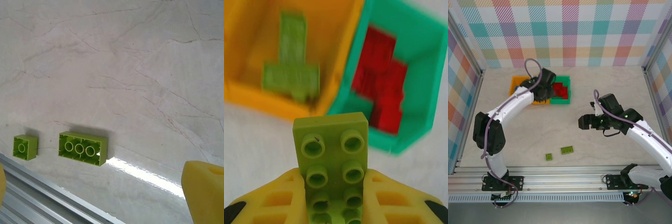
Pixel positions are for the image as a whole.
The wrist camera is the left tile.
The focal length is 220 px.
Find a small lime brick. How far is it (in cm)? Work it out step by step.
Location: (25, 147)
Opposite edges: (12, 146), (37, 148)
Apparent size = √((37 − 12)² + (148 − 146)²) = 25 px
Physical size ≈ 3.9 cm
Distance from the camera = focal length × physical size / apparent size = 220 × 3.9 / 25 = 34.3 cm
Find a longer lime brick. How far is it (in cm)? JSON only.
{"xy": [82, 148], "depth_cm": 29.3}
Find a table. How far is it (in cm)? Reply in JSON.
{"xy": [136, 39], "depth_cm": 27.0}
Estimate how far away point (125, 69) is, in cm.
27.6
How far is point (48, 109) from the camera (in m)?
0.334
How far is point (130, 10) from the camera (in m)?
0.273
